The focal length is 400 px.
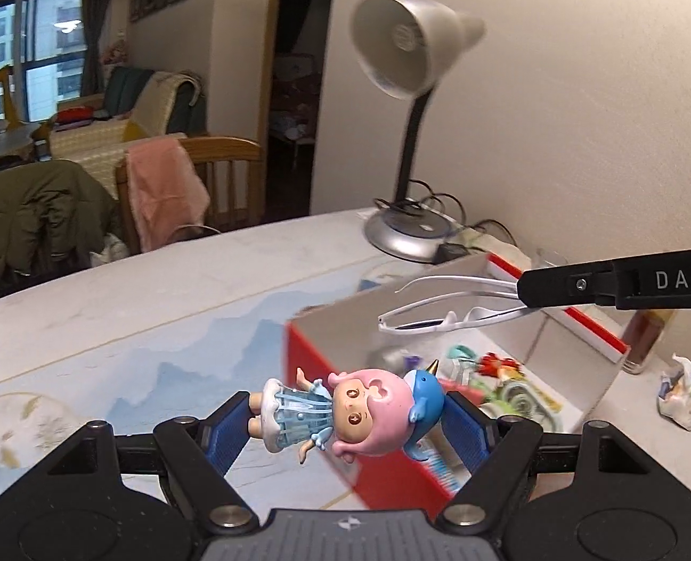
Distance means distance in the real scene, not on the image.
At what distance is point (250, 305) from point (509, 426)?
0.438 metres

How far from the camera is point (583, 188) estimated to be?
0.627m

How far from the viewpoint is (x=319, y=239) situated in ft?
2.190

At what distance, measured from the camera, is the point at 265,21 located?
176.7cm

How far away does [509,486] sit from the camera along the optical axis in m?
0.063

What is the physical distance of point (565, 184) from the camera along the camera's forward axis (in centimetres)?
65.6

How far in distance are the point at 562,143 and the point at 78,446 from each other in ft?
2.579

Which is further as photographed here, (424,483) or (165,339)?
(165,339)

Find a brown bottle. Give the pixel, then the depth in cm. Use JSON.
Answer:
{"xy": [642, 337], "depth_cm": 43.6}

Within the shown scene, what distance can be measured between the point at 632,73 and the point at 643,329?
16.89 inches

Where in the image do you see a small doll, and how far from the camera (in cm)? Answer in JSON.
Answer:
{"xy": [352, 417], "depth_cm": 13.0}

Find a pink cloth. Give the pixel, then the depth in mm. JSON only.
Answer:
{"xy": [165, 193], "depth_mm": 1036}

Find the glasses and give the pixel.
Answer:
[425,326]

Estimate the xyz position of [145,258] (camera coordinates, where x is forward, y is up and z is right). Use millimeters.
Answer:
(562, 36, -307)

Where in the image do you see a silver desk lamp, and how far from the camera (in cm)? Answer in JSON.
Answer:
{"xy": [405, 236], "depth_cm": 65.2}

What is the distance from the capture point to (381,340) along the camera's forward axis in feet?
1.349

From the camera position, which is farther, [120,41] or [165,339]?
[120,41]

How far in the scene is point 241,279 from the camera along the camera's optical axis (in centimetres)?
54.7

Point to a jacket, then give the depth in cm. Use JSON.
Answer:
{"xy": [27, 214], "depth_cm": 88.5}

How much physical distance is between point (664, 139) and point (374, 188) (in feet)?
2.469

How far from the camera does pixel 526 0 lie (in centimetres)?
57.6

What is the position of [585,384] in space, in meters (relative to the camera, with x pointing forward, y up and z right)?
(0.384, -0.114, 0.274)

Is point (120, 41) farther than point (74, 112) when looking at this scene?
Yes
